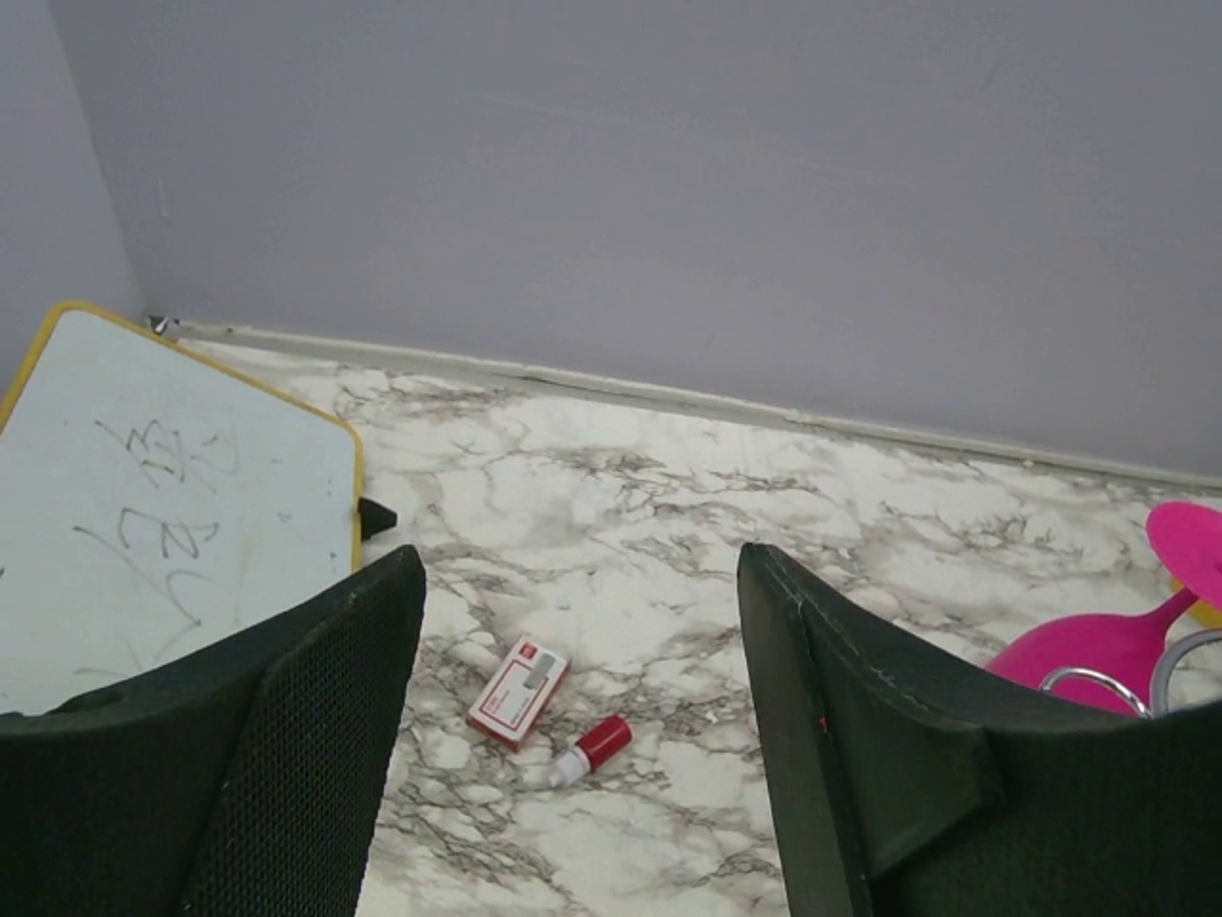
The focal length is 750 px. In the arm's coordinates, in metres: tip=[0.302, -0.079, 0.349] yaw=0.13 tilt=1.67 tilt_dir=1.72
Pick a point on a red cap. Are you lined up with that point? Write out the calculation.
Red cap: pixel (608, 736)
Where the gripper would land if it went straight down: below the picture
Error right in the picture ≈ 0.063 m
Error up in the picture ≈ 0.119 m
Picture right, in the arm's axes = (cos(yaw), sin(yaw)) = (cos(0.13), sin(0.13)) = (0.992, 0.130)
Picture up, in the arm's axes = (-sin(yaw), cos(yaw)) = (-0.130, 0.992)
Move = error right × picture right + error up × picture up = 0.063 × (0.992, 0.130) + 0.119 × (-0.130, 0.992) = (0.047, 0.126) m
Target = tip + move = (0.302, -0.079) + (0.047, 0.126) = (0.349, 0.047) m
Length of the move = √(0.047² + 0.126²) = 0.134 m
Lined up (within 0.02 m)? 0.134 ≥ 0.02, so no
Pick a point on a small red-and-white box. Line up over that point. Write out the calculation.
Small red-and-white box: pixel (510, 702)
Where the gripper would land if it went straight down: below the picture
Error right in the picture ≈ 0.003 m
Error up in the picture ≈ 0.138 m
Picture right, in the arm's axes = (cos(yaw), sin(yaw)) = (cos(0.13), sin(0.13)) = (0.992, 0.130)
Picture up, in the arm's axes = (-sin(yaw), cos(yaw)) = (-0.130, 0.992)
Move = error right × picture right + error up × picture up = 0.003 × (0.992, 0.130) + 0.138 × (-0.130, 0.992) = (-0.015, 0.137) m
Target = tip + move = (0.302, -0.079) + (-0.015, 0.137) = (0.287, 0.058) m
Length of the move = √((-0.015)² + 0.137²) = 0.138 m
Lined up before the move (within 0.02 m)? 0.138 ≥ 0.02, so no
